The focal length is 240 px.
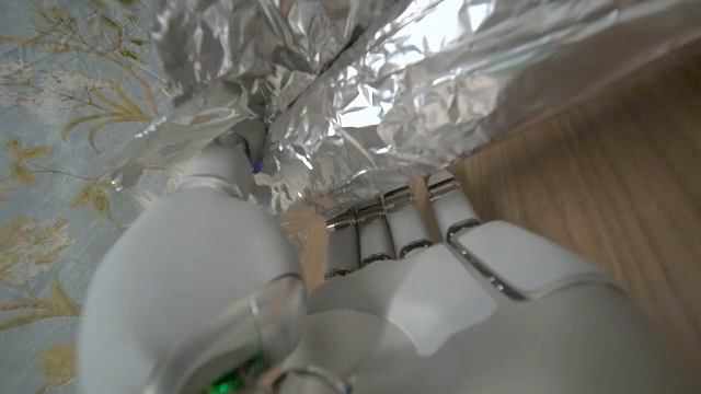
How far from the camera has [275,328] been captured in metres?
0.048

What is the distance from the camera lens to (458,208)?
98mm

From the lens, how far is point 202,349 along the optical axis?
0.042m

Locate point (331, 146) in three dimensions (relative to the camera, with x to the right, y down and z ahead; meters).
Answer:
(-0.006, -0.021, 0.100)

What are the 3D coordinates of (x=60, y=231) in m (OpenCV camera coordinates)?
(-0.353, 0.032, 0.303)

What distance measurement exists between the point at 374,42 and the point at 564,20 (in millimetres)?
55

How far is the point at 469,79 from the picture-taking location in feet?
0.253

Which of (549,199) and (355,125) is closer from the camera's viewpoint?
(355,125)

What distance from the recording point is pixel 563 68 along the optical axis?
0.224 ft

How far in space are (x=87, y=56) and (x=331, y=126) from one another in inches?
22.90

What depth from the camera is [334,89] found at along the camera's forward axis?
0.097 m

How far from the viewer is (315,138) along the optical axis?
10.2 cm

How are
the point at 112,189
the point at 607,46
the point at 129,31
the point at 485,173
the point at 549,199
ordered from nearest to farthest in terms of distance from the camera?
the point at 607,46 < the point at 549,199 < the point at 485,173 < the point at 112,189 < the point at 129,31

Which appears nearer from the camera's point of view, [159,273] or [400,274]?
[159,273]

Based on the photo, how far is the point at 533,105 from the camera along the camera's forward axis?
0.075 meters

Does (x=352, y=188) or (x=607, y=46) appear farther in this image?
(x=352, y=188)

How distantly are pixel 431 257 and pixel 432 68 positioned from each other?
5.7cm

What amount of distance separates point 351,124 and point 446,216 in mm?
51

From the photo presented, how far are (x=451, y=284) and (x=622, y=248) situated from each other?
0.085 m

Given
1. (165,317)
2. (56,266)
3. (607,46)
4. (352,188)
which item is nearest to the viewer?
(165,317)

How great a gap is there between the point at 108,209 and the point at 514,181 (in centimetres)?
47.2

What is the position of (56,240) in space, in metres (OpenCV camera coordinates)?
(-0.352, 0.042, 0.298)

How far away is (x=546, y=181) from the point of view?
13.1 cm
